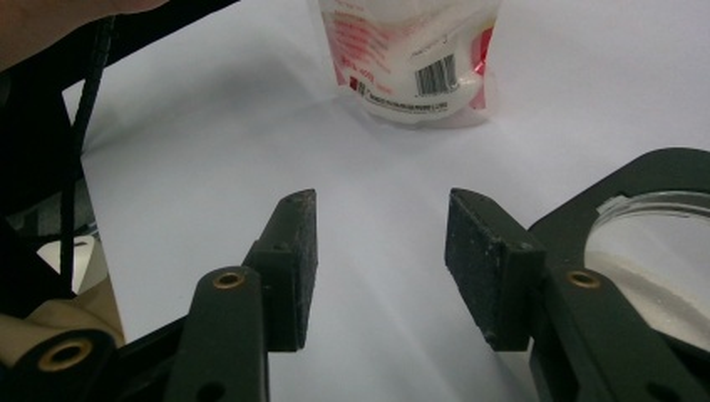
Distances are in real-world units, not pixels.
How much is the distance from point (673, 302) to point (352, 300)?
about 144 mm

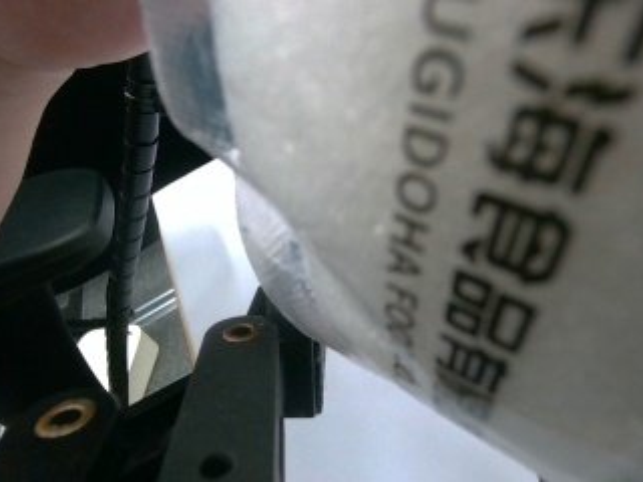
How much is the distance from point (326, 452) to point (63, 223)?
about 178 mm

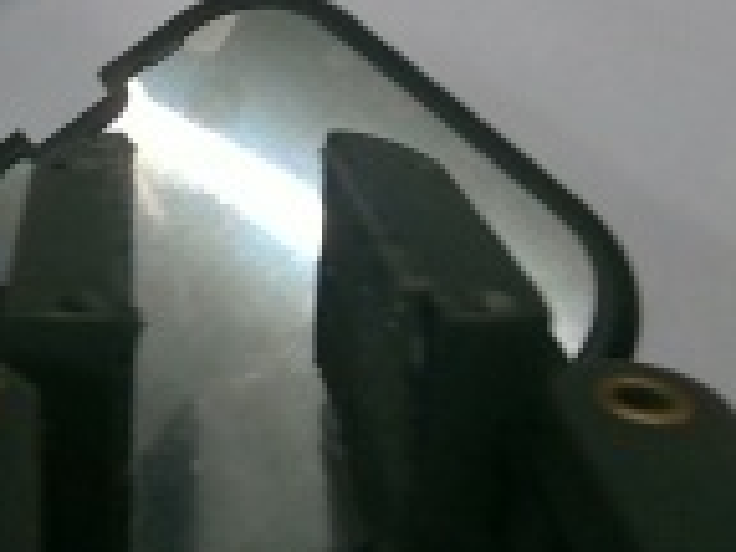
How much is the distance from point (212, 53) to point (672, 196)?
about 114 mm

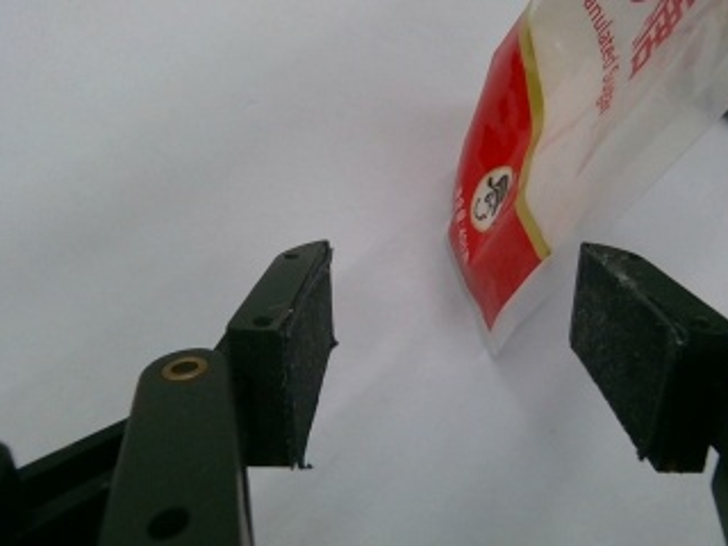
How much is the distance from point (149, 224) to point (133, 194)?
about 15 mm

